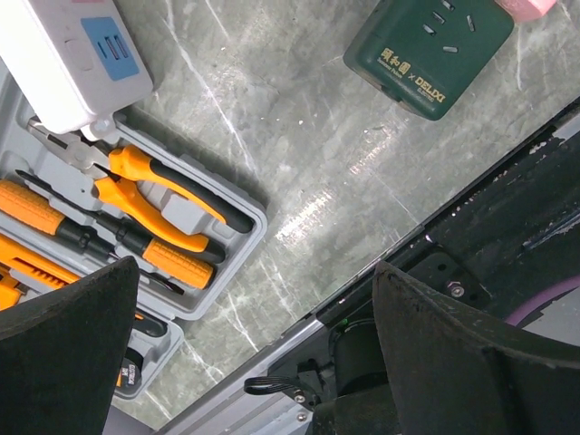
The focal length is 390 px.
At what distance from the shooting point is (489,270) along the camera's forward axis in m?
0.31

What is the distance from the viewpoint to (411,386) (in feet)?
0.35

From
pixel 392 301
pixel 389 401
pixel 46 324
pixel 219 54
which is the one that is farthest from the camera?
pixel 219 54

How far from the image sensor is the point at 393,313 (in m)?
0.12

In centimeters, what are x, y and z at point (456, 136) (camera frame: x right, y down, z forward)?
(11.2, -5.5, 26.8)

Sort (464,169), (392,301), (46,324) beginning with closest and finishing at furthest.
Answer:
(46,324) → (392,301) → (464,169)

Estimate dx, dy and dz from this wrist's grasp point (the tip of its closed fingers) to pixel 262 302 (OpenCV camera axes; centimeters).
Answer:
(-1.1, 5.5, 18.8)

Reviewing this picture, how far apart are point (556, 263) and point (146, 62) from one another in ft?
1.08

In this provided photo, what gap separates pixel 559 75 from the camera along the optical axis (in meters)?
0.25

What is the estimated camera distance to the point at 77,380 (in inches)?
3.84

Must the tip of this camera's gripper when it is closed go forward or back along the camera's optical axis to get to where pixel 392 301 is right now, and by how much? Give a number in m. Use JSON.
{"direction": "back", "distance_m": 0.024}

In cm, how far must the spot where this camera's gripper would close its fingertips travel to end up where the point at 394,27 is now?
13.0

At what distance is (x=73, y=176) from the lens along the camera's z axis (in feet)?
0.89

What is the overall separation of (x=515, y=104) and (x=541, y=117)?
20mm

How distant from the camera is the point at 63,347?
9.1 cm

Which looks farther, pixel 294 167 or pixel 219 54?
pixel 294 167

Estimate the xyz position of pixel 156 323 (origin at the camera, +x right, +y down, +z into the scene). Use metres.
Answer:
(-0.113, 0.089, 0.324)

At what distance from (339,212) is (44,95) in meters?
0.20

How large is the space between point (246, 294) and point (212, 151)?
0.416ft

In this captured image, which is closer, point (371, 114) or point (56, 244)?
point (371, 114)

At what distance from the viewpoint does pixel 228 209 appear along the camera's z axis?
0.27 metres

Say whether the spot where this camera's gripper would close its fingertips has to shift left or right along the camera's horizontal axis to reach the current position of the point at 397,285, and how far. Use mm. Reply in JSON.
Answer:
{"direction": "right", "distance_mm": 46}

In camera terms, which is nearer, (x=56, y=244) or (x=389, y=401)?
(x=389, y=401)

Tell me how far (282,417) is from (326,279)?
17.3cm

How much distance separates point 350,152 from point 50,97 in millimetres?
183

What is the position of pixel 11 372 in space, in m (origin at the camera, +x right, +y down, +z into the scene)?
(-0.054, 0.030, 0.072)

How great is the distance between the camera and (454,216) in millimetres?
293
